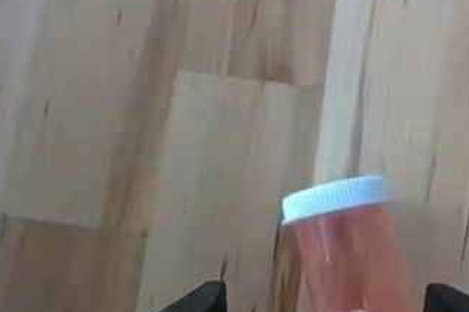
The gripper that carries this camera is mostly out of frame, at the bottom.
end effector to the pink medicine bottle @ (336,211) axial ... 1.9 cm.
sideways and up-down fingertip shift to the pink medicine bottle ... 0.1 cm right and 1.7 cm up.
